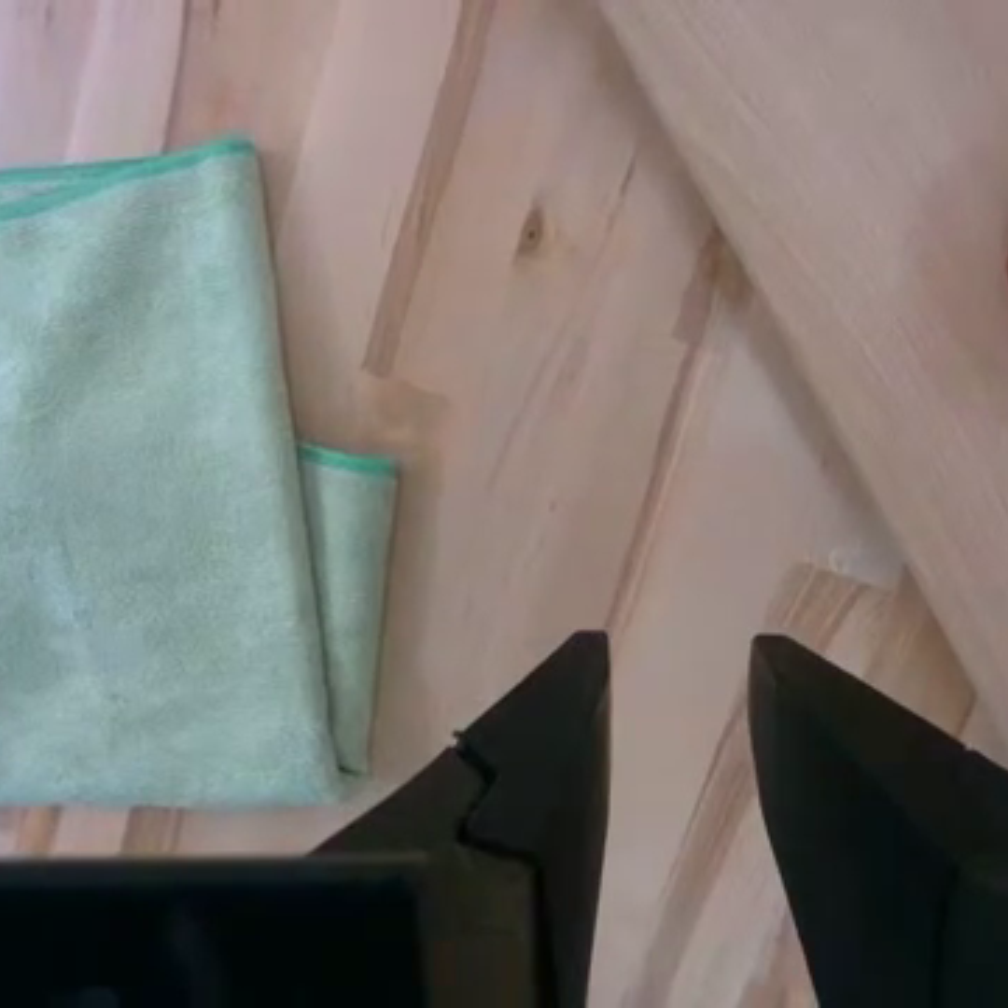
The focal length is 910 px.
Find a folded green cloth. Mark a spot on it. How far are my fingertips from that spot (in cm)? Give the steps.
Where the fingertips would meet: pixel (682, 672), depth ≈ 11.0 cm
Folded green cloth: pixel (88, 480), depth ≈ 34.2 cm
Ahead = object depth − fingertip depth = 34.2 − 11.0 = 23.2 cm
Right of the fingertips ≈ -20.4 cm
Down from the fingertips ≈ -3.2 cm
Straight-line distance = √(ahead² + right² + down²) = √(23.2² + (-20.4)² + (-3.2)²) = 31.1 cm
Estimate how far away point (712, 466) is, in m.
0.341
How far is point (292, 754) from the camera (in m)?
0.347
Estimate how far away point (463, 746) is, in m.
0.075
